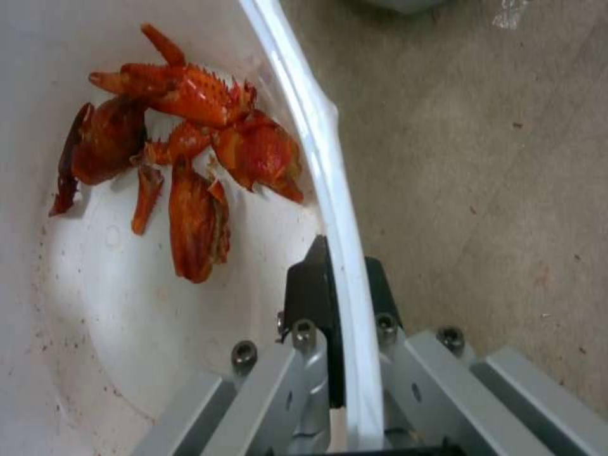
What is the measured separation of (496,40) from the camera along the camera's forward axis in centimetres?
59.1

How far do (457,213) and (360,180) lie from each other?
214 mm

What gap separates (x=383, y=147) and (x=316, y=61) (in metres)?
0.213

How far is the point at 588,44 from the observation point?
55.1 cm

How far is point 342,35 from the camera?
686mm

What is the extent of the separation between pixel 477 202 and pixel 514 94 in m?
0.168

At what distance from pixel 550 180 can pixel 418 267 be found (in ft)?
0.914

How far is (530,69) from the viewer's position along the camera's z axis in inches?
22.80

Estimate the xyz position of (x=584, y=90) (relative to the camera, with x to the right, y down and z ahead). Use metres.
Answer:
(0.517, -0.193, 0.561)

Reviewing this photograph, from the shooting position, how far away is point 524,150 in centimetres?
60.3

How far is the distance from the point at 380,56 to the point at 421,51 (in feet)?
0.276

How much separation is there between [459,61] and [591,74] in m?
0.222

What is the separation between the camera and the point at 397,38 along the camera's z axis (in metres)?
0.650

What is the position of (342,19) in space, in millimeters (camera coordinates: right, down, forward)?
(89, -350, 682)

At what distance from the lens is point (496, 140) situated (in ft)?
2.040

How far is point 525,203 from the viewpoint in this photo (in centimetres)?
61.3

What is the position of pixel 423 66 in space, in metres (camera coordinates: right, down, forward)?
(0.254, -0.258, 0.644)

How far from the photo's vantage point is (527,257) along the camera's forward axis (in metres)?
0.609
